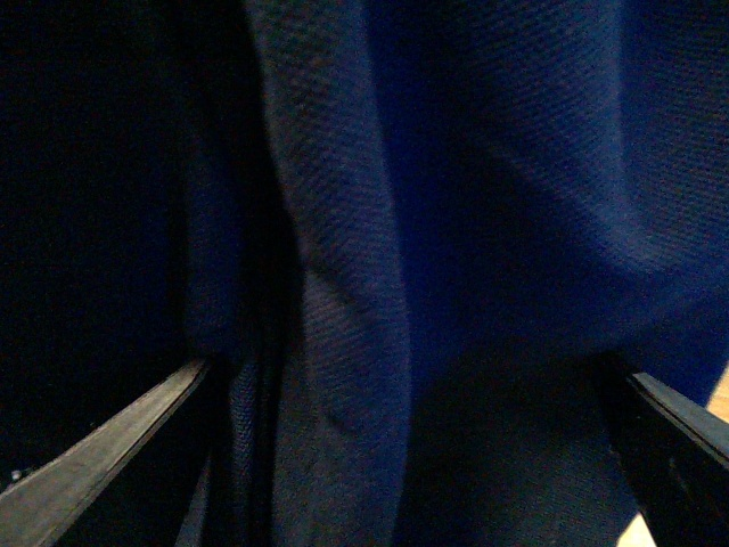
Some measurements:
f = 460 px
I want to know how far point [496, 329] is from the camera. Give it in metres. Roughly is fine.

0.09 metres

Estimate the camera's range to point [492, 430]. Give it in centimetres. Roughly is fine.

10 centimetres

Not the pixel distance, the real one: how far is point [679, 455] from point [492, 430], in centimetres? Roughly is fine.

4 centimetres

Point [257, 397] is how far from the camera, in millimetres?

92 millimetres

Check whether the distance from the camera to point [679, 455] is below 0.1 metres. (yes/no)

yes

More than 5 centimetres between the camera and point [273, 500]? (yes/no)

yes

